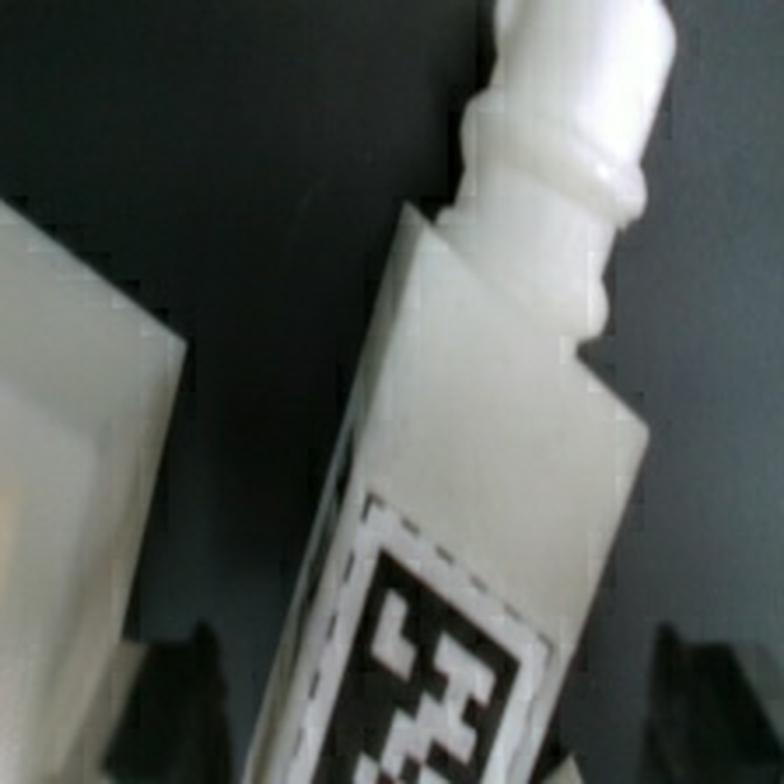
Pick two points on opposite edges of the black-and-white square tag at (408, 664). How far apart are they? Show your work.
Real size: about 2.5 cm
Opposite edges: (328, 640), (529, 701)
Size in pixels = sqrt((529 - 328)^2 + (701 - 640)^2) = 210 px
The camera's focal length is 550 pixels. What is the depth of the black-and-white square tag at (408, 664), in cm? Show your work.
Distance from the camera = focal length * real size / size in pixels = 550 * 2.5 / 210 = 6.5 cm
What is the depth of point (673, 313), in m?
0.10
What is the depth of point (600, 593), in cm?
10.1
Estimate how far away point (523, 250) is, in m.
0.07
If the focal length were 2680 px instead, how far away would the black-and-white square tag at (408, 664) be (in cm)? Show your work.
Distance from the camera = focal length * real size / size in pixels = 2680 * 2.5 / 210 = 31.9 cm
